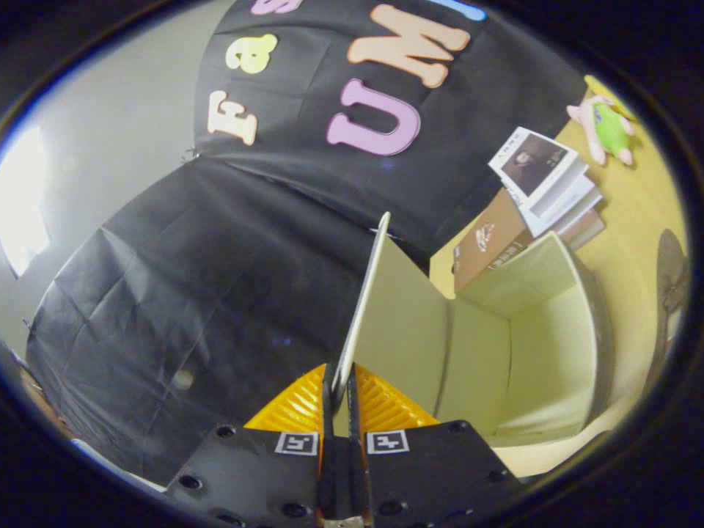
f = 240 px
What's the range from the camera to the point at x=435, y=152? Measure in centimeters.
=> 75.6 cm
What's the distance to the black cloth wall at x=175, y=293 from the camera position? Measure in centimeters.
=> 60.5 cm
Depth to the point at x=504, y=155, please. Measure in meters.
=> 0.479 m
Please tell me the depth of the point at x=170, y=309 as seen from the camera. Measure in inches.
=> 22.4 in
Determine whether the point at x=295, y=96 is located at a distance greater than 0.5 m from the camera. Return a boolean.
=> True
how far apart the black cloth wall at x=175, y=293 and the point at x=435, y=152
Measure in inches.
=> 41.2 in
